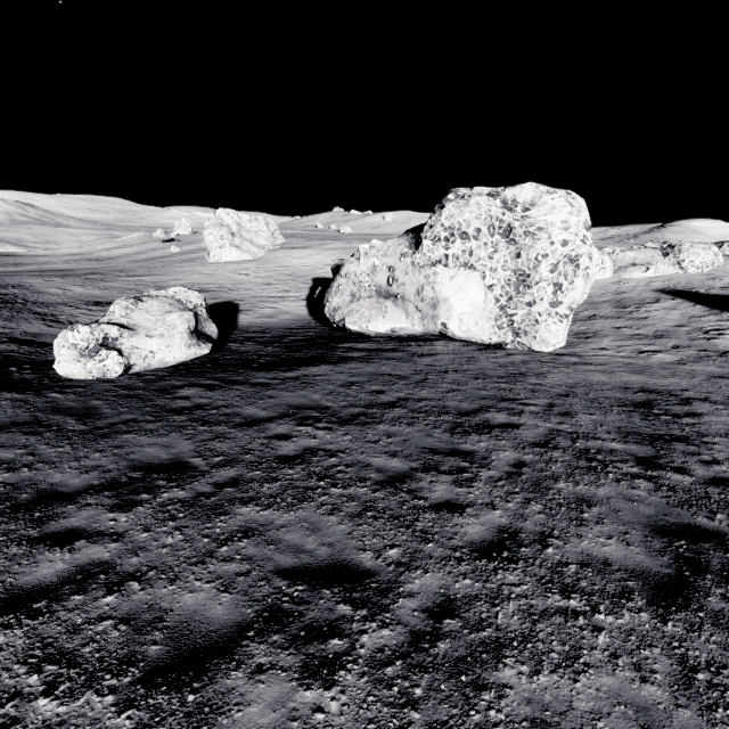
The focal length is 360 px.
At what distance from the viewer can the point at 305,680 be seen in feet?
11.6

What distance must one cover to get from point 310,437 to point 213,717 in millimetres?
5427

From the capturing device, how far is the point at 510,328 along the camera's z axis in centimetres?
1695

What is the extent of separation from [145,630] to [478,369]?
42.5 ft

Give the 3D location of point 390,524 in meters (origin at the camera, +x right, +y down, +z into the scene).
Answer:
(0.40, 2.52, 5.75)

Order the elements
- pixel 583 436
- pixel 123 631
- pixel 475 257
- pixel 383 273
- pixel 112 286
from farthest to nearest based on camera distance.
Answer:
pixel 112 286 > pixel 383 273 > pixel 475 257 > pixel 583 436 > pixel 123 631

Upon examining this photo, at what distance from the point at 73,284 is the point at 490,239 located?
4025 centimetres

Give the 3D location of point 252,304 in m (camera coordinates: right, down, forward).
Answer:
(-10.61, -5.66, 34.47)

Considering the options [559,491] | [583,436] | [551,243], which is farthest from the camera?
[551,243]

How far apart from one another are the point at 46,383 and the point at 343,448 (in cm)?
1000

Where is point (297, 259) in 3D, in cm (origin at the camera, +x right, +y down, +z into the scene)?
(-973, -1538, 5322)

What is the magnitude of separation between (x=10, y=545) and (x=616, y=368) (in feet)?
59.4

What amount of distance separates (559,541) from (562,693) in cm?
231

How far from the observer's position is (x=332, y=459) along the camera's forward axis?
24.9ft

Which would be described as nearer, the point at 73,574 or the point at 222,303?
the point at 73,574

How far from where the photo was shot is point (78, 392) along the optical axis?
10688mm

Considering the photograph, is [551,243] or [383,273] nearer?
[551,243]

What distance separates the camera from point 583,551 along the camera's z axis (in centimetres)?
538

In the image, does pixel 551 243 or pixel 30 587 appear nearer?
pixel 30 587

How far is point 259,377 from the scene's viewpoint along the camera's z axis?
1297cm

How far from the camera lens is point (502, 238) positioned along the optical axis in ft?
51.5

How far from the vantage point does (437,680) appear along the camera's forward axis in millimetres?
3611

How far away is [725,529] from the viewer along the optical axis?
600 centimetres
